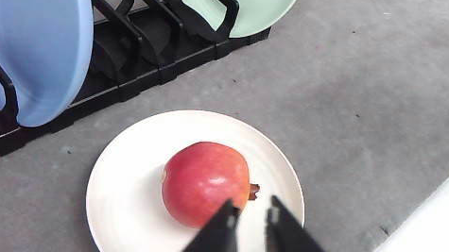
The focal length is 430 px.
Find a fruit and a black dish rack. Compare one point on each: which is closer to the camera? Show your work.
Fruit: pixel (207, 174), depth ≈ 36.2 cm
Black dish rack: pixel (123, 63), depth ≈ 49.8 cm
Depths: 36.2 < 49.8
Closer to the camera: fruit
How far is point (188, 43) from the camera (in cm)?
55.2
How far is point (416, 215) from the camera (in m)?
0.480
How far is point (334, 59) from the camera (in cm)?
63.0
